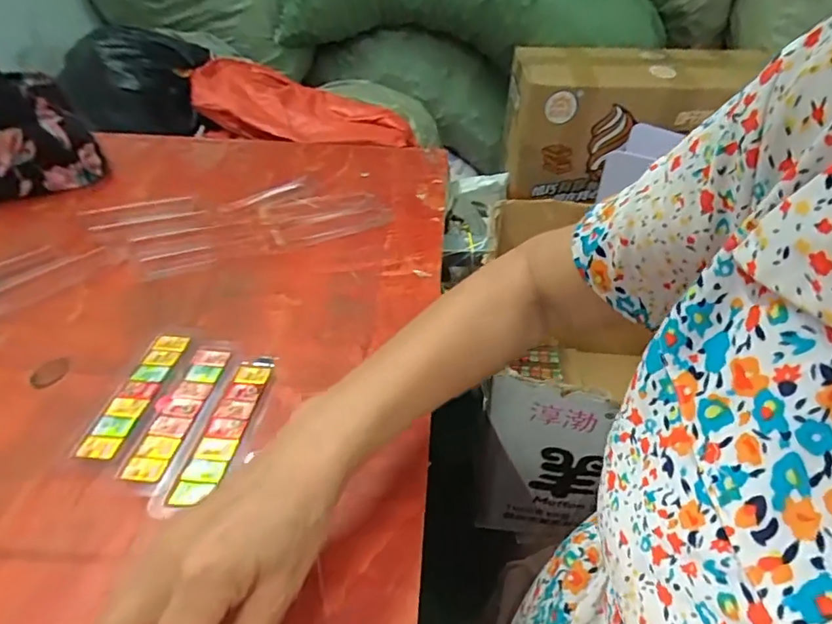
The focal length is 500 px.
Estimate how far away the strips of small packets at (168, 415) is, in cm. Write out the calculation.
Edge pixels: (215, 347), (136, 483)
Real span ~ 11.6 cm
Span in the image = sqrt((215 - 136)**2 + (483 - 347)**2) = 157 px
Distance = focal length * real span / span in the image = 500 * 11.6 / 157 = 36.9 cm
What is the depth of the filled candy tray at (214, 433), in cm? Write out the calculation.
Edge pixels: (271, 357), (167, 514)
Real span ~ 13.5 cm
Span in the image = sqrt((271 - 167)**2 + (514 - 357)**2) = 188 px
Distance = focal length * real span / span in the image = 500 * 13.5 / 188 = 35.9 cm
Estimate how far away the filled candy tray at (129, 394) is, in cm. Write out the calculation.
Edge pixels: (176, 335), (91, 459)
Real span ~ 11.5 cm
Span in the image = sqrt((176 - 91)**2 + (459 - 335)**2) = 150 px
Distance = focal length * real span / span in the image = 500 * 11.5 / 150 = 38.3 cm
